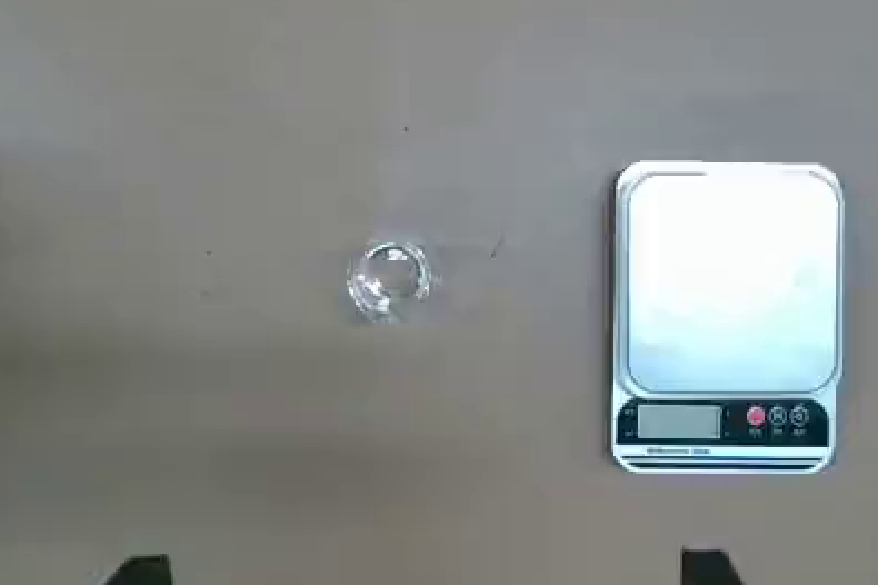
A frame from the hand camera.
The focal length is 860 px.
Need to align with the scale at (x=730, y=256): what's my horizontal and vertical correction? Reply in plain English.

Move 164 mm to the right and 8 mm up.

If the hand keeps moving straight where it points, how far until the fingertips are level with the scale? Reply in plain English.

Looks like 394 mm.

